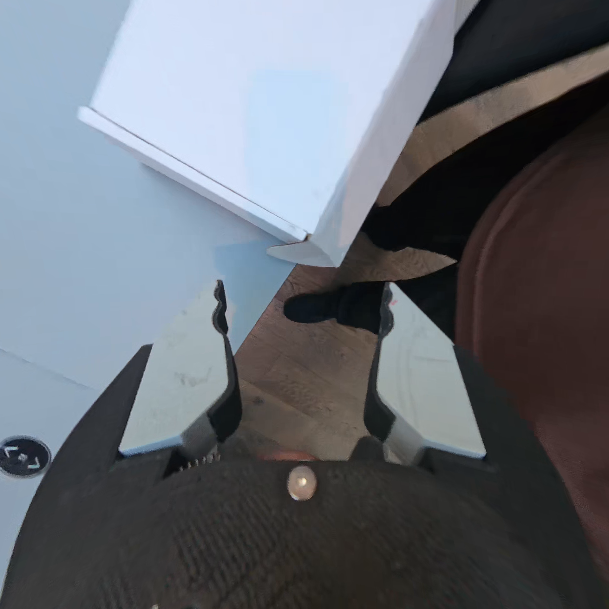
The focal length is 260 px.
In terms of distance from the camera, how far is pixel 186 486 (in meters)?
0.05

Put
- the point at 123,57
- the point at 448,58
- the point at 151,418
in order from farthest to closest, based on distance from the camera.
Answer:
the point at 448,58 → the point at 123,57 → the point at 151,418

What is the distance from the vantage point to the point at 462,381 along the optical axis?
0.07 meters

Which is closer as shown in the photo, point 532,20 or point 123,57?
point 123,57

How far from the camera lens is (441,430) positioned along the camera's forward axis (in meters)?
0.06

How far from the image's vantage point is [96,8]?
13.7 centimetres

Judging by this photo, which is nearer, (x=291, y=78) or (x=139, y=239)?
(x=291, y=78)

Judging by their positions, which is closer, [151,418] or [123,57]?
[151,418]

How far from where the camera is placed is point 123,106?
10.4 centimetres

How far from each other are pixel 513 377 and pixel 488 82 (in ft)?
0.63

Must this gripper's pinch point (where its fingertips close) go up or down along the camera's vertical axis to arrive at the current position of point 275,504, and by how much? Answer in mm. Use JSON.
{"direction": "down", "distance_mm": 52}

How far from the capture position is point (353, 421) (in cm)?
109.7

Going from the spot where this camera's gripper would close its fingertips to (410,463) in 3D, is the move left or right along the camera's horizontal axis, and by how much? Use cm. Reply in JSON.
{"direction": "right", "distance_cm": 2.7}

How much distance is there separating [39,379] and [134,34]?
0.20 meters

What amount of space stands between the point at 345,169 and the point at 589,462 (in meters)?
0.20

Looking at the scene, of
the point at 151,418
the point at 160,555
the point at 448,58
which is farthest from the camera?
the point at 448,58

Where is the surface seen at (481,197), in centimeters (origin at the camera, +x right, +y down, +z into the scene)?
(20.8, -12.6, 30.2)

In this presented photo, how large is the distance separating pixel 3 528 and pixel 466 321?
39.2 centimetres

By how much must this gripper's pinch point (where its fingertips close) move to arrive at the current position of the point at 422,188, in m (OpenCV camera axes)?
(0.202, -0.183, 0.286)

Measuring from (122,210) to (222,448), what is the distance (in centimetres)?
16.0

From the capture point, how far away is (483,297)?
7.74 inches

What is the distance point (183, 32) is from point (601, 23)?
189 mm

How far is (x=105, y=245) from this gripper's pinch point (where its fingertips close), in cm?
12.7

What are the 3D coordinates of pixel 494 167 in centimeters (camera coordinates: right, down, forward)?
(20.9, -15.0, 28.1)

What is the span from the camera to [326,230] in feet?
0.45

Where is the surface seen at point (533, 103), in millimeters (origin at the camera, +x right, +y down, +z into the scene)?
(870, -763, 970)

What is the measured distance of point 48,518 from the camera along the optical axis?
4.8 centimetres
